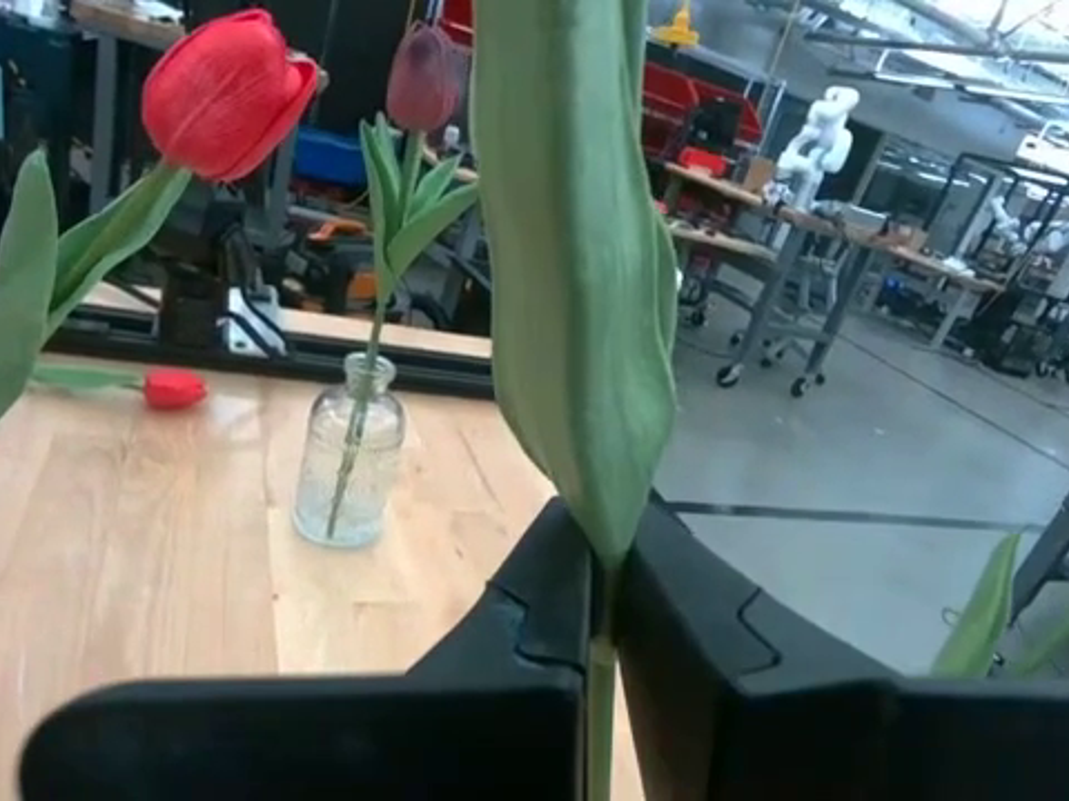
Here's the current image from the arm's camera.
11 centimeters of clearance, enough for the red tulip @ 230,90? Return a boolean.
True

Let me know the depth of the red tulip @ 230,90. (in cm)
18.5 centimeters.

